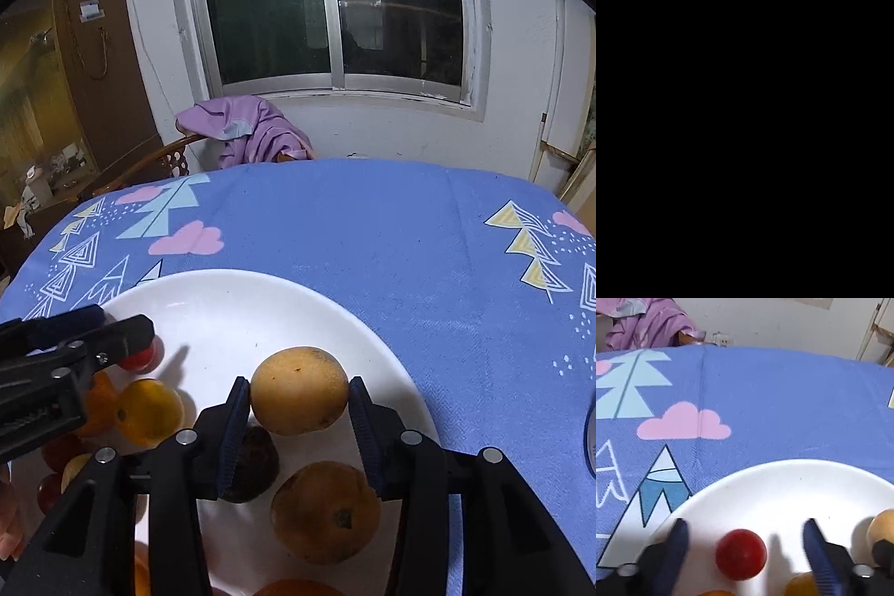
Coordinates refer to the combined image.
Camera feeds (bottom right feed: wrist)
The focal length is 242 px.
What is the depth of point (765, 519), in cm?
15.6
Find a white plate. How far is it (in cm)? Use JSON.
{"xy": [788, 488], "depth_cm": 16.4}
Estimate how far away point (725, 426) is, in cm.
22.5
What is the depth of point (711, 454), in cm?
20.4
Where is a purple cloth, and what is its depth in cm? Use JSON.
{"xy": [631, 311], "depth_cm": 59.2}
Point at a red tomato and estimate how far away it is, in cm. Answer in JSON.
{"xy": [740, 554], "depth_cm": 12.1}
